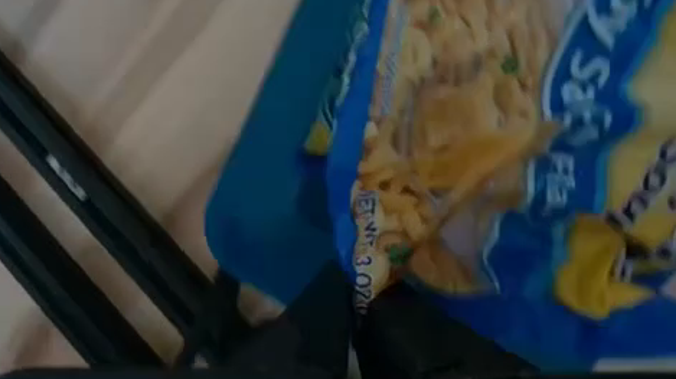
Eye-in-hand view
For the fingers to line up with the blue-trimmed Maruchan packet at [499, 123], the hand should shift 0.03m to the right.
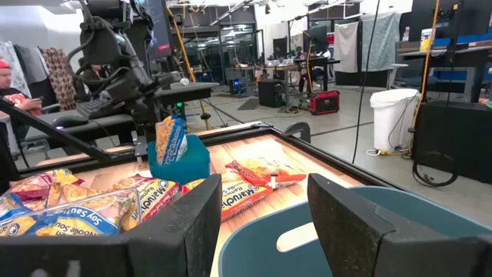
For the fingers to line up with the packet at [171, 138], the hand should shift 0.16m to the left.
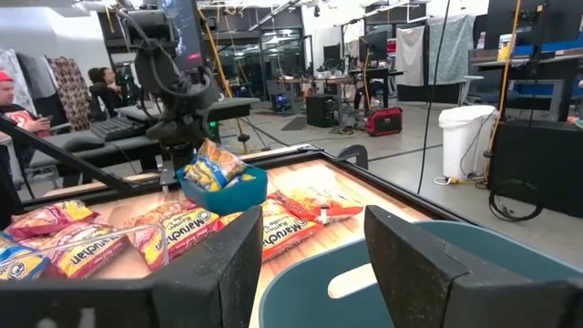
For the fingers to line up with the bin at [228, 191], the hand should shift 0.12m to the left.
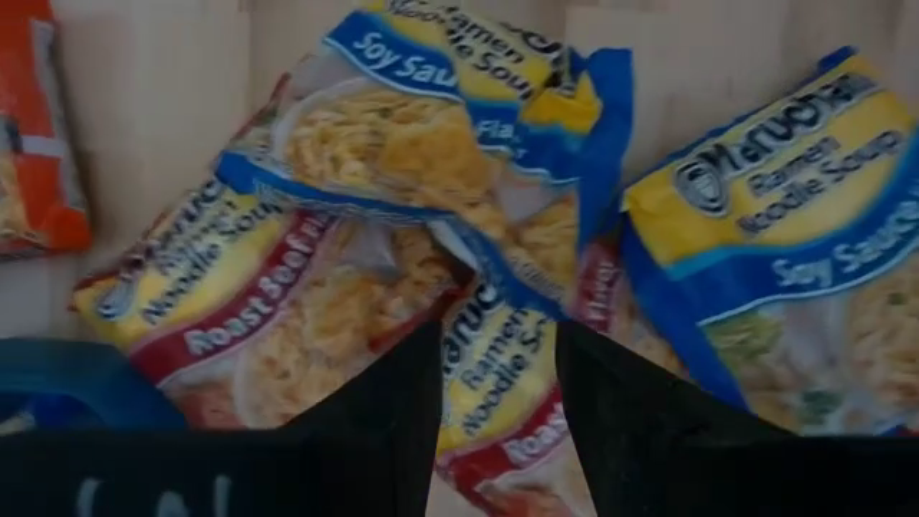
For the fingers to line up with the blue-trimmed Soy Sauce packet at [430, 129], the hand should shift 0.02m to the left.
